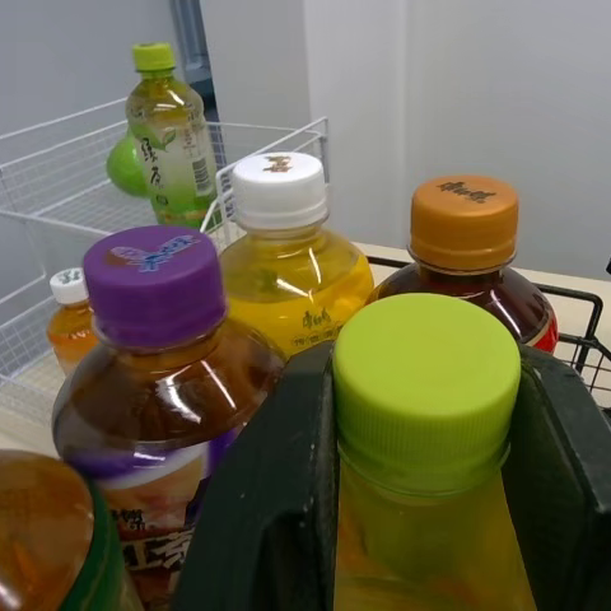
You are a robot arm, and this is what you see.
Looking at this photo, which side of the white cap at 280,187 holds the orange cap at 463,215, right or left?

Right

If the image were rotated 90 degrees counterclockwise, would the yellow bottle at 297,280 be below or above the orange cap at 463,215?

Below

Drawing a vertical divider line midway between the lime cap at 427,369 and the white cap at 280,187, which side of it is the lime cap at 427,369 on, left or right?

Right

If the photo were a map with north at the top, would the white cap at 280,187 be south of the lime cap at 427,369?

No

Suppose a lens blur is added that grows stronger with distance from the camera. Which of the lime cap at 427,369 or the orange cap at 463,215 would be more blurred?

The orange cap

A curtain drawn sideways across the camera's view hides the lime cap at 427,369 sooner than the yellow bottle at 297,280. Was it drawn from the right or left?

Right

